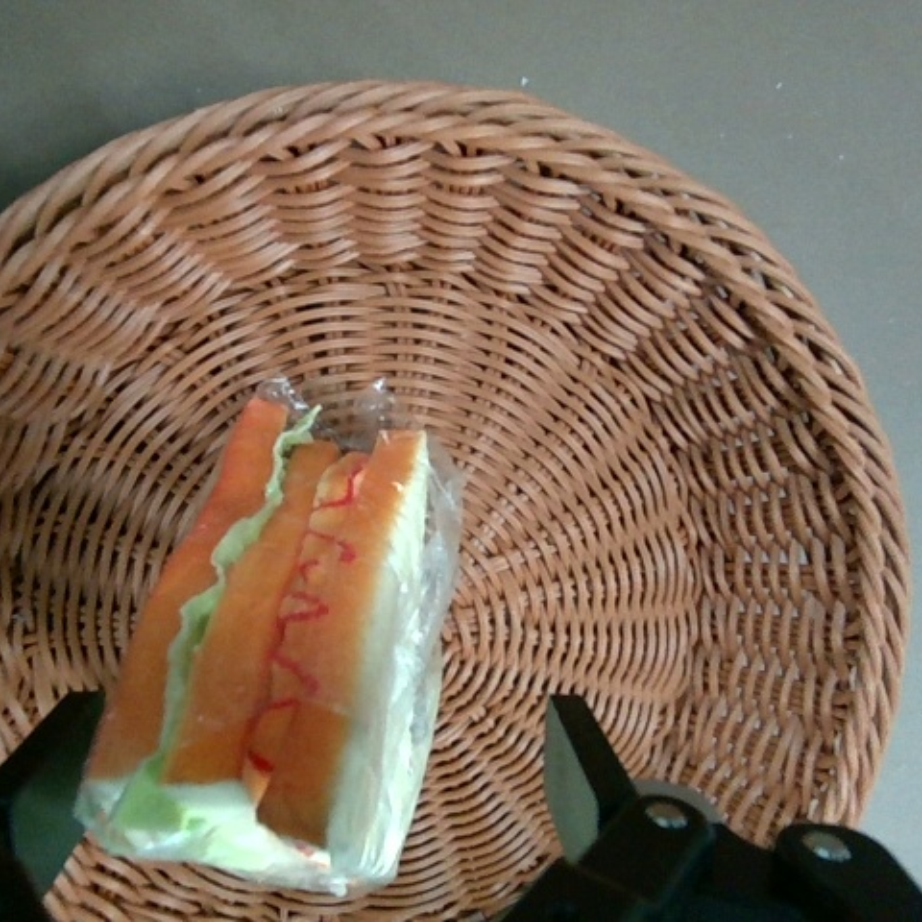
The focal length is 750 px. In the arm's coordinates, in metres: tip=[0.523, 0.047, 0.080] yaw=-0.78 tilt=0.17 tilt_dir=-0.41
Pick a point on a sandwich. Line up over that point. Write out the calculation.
Sandwich: pixel (277, 654)
Where the gripper would land: (332, 709)
Offset right in the image: about -0.012 m
Offset up in the image: about 0.023 m
Image right, in the arm's axes = (cos(yaw), sin(yaw)) = (cos(-0.78), sin(-0.78)) = (0.711, -0.703)
Image up, in the arm's axes = (-sin(yaw), cos(yaw)) = (0.703, 0.711)
Move = offset right * image right + offset up * image up = -0.012 * (0.711, -0.703) + 0.023 * (0.703, 0.711) = (0.008, 0.025) m
Goal = tip + move = (0.523, 0.047) + (0.008, 0.025) = (0.531, 0.072) m
Distance to move = sqrt(0.008^2 + 0.025^2) = 0.026 m
Already lined up (within 0.02 m)? 0.026 >= 0.02, so no
